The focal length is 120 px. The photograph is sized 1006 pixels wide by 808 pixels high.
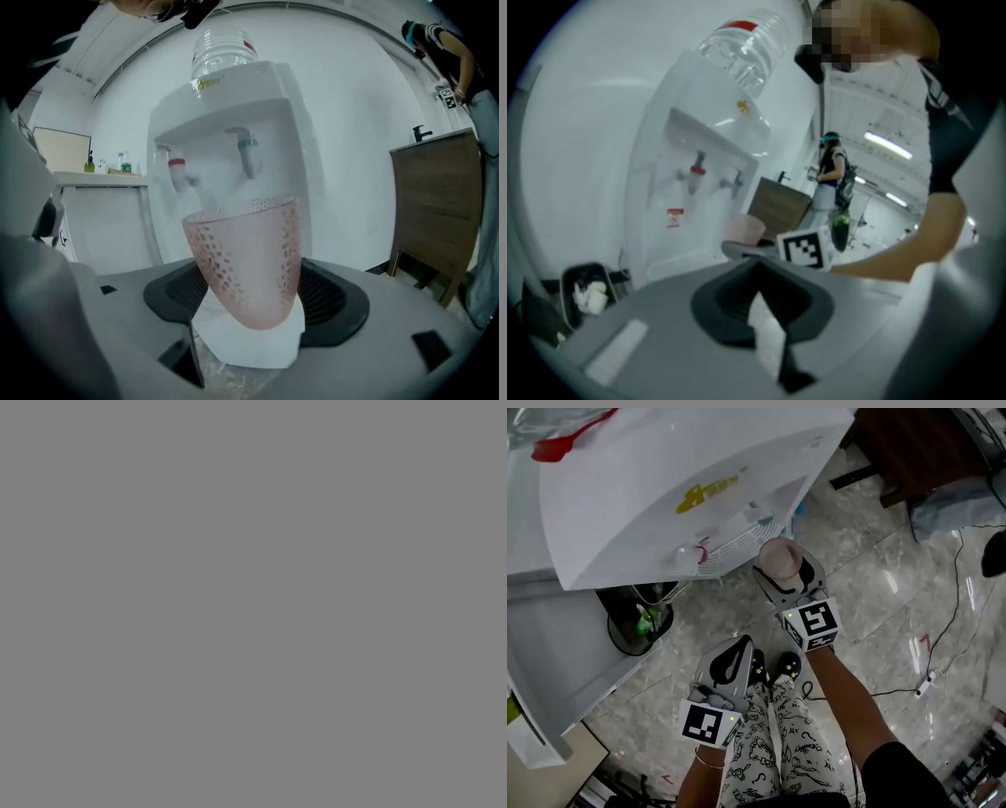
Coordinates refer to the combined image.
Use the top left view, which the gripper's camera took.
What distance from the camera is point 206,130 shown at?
17.7 cm

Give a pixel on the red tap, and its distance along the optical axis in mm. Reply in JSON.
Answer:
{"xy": [178, 168], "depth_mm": 151}

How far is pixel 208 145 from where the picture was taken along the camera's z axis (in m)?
0.191

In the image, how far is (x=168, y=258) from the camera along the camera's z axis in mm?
192

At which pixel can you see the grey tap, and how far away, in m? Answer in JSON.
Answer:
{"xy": [248, 152], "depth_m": 0.134}

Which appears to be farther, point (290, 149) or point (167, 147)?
point (167, 147)

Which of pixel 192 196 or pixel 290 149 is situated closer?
pixel 290 149

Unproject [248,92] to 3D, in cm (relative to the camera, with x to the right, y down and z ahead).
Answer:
(-0.3, -15.8, 14.0)

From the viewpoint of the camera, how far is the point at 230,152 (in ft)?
0.610

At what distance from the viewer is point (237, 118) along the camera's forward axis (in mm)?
163

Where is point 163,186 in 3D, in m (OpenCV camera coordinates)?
(-0.164, -0.024, 0.193)

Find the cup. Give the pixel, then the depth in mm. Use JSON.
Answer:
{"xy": [250, 257], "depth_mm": 47}

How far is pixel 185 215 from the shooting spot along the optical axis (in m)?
0.205

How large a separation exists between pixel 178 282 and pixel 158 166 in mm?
220

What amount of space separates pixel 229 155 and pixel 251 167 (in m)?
0.069

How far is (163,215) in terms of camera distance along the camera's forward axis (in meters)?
0.192

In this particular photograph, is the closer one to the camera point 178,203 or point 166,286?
point 166,286

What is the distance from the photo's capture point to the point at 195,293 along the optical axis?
6.0 cm

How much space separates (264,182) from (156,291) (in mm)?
171

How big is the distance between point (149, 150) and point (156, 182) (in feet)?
0.227

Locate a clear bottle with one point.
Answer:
(221, 46)

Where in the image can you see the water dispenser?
[233, 117]
